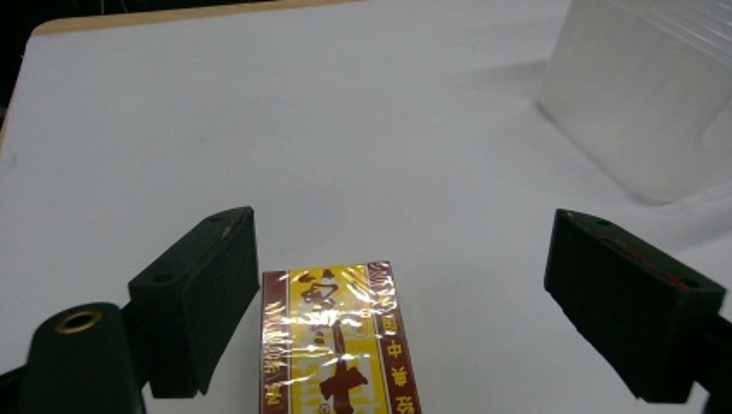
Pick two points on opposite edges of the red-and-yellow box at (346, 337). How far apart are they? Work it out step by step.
Real size ~ 5.8 cm
Edges: (263, 337), (404, 337)
Size in the image = 404 - 263 = 141 px
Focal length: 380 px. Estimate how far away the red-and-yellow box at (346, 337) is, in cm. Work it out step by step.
Depth = focal length * real size / size in the image = 380 * 5.8 / 141 = 15.6 cm
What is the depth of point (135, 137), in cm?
25.4
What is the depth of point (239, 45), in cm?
33.5
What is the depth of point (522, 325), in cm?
18.7
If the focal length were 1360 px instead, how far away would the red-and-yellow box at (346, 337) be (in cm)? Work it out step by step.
Depth = focal length * real size / size in the image = 1360 * 5.8 / 141 = 55.9 cm
